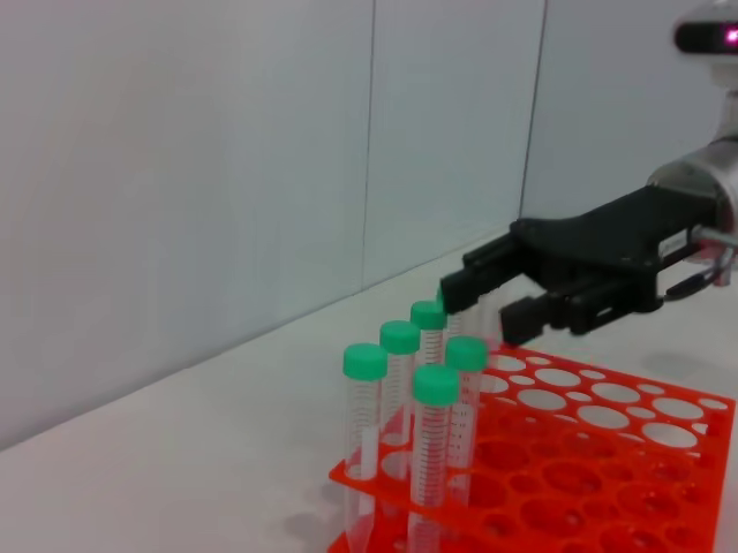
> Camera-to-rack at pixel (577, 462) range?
373 millimetres
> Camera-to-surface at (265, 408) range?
512 millimetres
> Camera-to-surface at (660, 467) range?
381 millimetres
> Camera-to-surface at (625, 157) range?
910 millimetres
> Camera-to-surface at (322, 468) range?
448 millimetres
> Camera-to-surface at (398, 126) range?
715 millimetres
